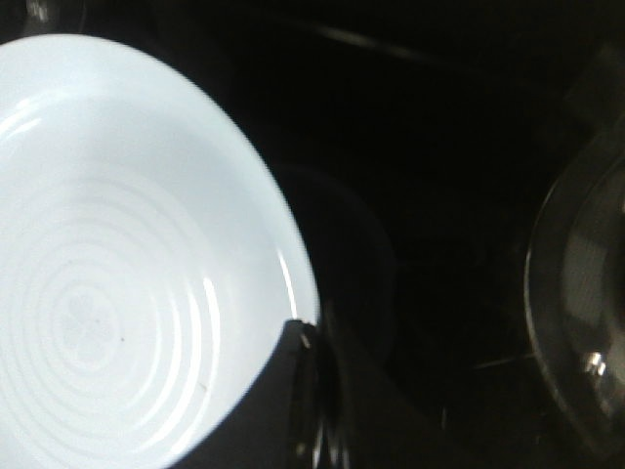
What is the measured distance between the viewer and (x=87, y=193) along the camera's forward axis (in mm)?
151

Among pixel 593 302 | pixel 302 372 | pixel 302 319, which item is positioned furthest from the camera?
pixel 593 302

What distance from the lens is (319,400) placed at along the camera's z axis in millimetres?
101

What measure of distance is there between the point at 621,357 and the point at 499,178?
81mm

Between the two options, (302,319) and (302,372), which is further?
(302,319)

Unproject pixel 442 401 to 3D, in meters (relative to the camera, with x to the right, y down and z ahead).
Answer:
(0.057, 0.076, 0.207)

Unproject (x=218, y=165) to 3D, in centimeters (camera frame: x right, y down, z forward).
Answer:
(-2.5, -1.6, 13.4)

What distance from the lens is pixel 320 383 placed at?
0.10m

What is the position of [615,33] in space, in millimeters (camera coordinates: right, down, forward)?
(129, -79, 203)

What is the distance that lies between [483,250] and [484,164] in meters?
0.04

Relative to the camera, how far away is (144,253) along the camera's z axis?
0.15 metres

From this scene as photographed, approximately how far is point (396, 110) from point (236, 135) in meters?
0.11

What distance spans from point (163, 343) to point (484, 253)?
0.445 ft

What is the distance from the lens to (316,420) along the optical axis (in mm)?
96

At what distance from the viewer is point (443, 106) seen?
8.54 inches

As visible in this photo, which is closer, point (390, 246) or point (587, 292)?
point (587, 292)

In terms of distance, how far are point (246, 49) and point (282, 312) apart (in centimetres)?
16.0

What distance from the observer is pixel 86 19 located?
10.36 inches

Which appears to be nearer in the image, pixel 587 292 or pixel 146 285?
pixel 146 285

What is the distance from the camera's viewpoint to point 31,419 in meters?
0.16

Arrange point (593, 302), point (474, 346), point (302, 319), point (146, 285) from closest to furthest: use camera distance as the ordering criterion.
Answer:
point (302, 319) < point (146, 285) < point (593, 302) < point (474, 346)

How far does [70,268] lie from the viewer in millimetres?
153

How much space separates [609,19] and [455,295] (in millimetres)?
134
